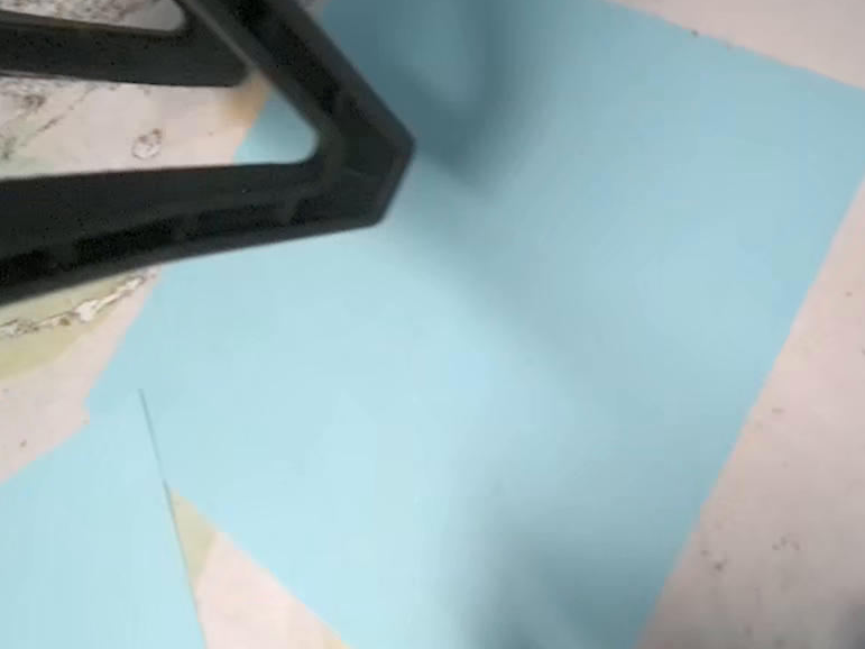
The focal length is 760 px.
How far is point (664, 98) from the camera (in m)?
0.14
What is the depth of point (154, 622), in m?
0.14
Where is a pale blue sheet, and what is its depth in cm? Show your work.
Location: (449, 401)
Endpoints: (319, 615), (617, 6)
Size in the image = √((617 - 319)² + (615 - 6)²) = 678 px
Physical size ≈ 11.8 cm
Depth = focal length · physical size / size in the image = 760 · 11.8 / 678 = 13.2 cm
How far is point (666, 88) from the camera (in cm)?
14.0
